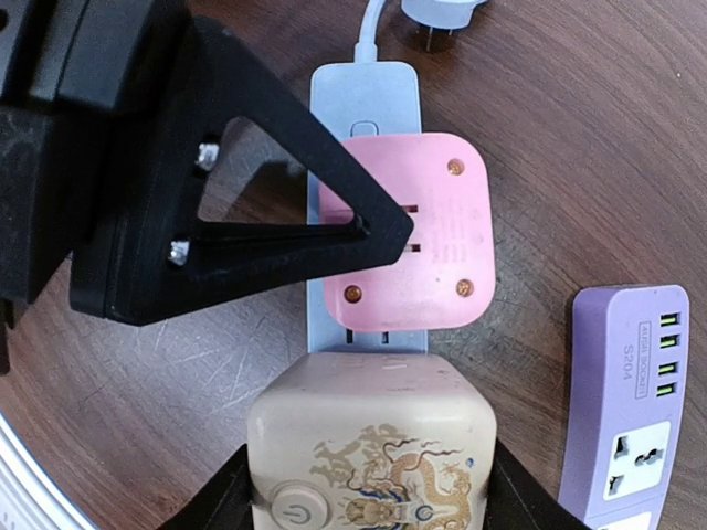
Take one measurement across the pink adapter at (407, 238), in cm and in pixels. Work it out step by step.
Real size ≈ 6.3 cm
Edges: (403, 134), (412, 329)
Size in the image = √((412 − 403)² + (329 − 134)²) = 195 px
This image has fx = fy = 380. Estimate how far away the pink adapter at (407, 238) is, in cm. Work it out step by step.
Distance from the camera = focal length × real size ÷ size in the image = 380 × 6.3 ÷ 195 = 12.3 cm
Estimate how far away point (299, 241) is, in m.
0.10
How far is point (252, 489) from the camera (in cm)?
7.1
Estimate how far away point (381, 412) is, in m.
0.07
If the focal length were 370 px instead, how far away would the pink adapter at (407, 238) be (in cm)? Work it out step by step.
Distance from the camera = focal length × real size ÷ size in the image = 370 × 6.3 ÷ 195 = 12.0 cm
